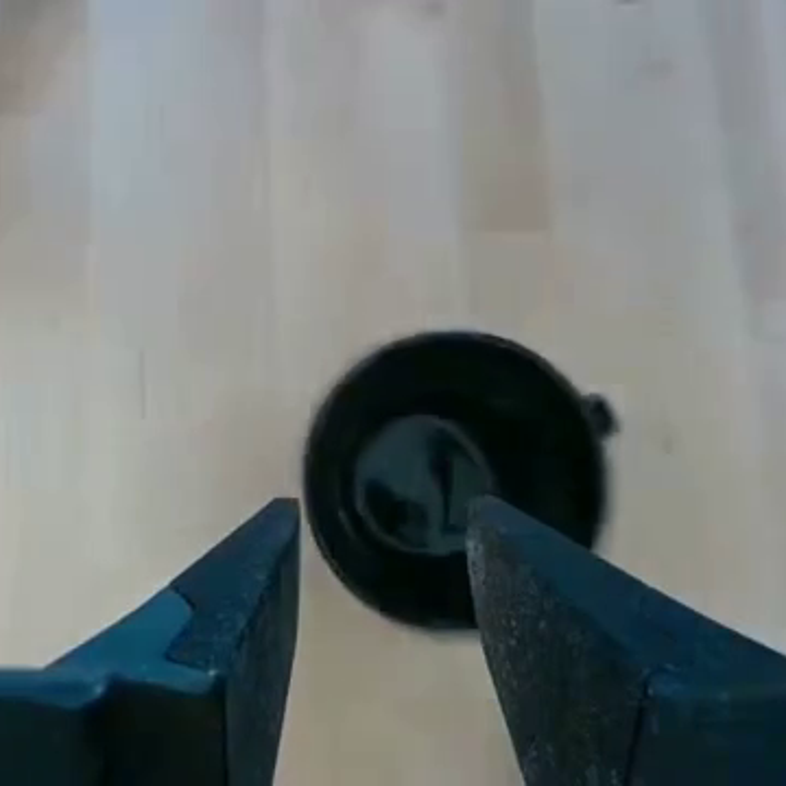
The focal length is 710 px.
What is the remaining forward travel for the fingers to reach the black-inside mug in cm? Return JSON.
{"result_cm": 18.3}
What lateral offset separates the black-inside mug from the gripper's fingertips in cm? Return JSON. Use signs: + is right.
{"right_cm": 4.9}
